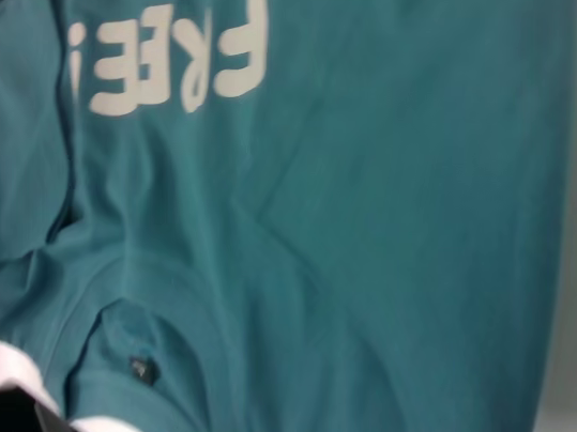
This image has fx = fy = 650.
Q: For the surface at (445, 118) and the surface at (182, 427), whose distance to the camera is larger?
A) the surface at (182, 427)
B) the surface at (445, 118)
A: A) the surface at (182, 427)
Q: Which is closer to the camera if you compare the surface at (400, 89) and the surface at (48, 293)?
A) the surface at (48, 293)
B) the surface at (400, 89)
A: B) the surface at (400, 89)
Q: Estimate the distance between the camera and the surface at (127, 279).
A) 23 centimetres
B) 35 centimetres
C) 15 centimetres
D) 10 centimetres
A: B) 35 centimetres
